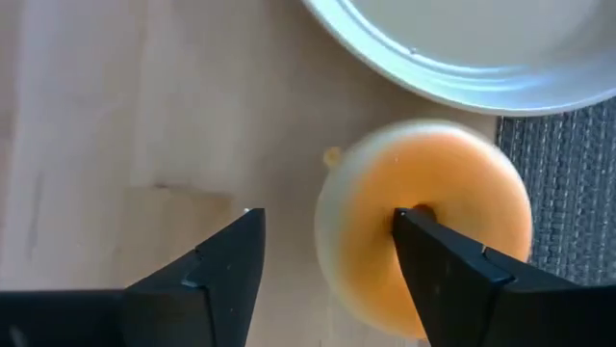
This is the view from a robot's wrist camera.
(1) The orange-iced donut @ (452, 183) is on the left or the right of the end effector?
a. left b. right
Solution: b. right
